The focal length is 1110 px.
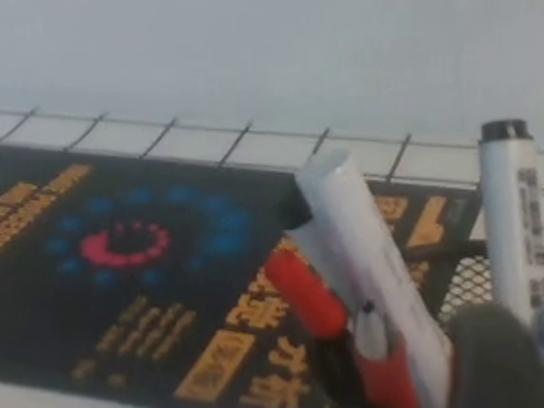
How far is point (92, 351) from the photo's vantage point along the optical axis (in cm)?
40.7

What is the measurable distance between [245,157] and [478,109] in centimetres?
12.9

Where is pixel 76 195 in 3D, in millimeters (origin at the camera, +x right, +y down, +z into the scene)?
(-90, -4, 512)

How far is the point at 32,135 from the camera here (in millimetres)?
651

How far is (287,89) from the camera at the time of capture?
2.066ft

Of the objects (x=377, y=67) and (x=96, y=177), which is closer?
(x=96, y=177)

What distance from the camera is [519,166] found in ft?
0.97

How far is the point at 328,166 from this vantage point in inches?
10.64

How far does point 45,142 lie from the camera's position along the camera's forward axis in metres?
0.64

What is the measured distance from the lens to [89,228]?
48.4 cm

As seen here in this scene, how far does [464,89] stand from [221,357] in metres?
0.26

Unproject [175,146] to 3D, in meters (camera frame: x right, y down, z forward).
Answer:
(-0.054, -0.033, 0.624)

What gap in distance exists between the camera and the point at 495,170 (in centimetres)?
29.8

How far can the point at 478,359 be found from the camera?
0.10 metres

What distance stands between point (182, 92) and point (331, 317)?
1.323 ft

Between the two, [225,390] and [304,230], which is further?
[225,390]

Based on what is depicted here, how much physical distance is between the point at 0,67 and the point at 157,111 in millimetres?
105

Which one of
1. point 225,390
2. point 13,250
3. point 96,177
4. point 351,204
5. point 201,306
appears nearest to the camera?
point 351,204

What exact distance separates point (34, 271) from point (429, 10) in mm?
255

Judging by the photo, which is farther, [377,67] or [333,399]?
[377,67]

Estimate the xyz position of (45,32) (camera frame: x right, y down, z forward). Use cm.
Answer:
(-13.6, -10.3, 66.3)

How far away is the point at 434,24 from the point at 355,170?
1.096ft

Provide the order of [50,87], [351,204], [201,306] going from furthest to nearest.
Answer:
[50,87], [201,306], [351,204]
